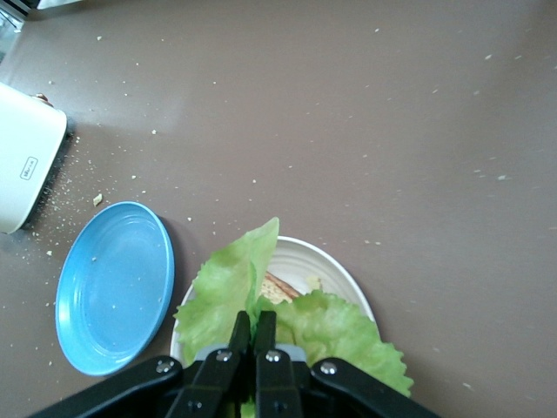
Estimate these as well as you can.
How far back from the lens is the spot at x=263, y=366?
About 11 cm.

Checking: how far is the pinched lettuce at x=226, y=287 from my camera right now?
About 17 cm.

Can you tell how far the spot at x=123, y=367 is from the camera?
About 37 cm.

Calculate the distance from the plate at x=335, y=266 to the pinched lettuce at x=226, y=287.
About 12 cm.

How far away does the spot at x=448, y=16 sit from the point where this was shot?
About 31 cm.

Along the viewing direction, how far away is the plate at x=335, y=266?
About 26 cm.

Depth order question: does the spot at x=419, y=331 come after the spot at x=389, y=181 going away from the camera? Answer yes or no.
No.

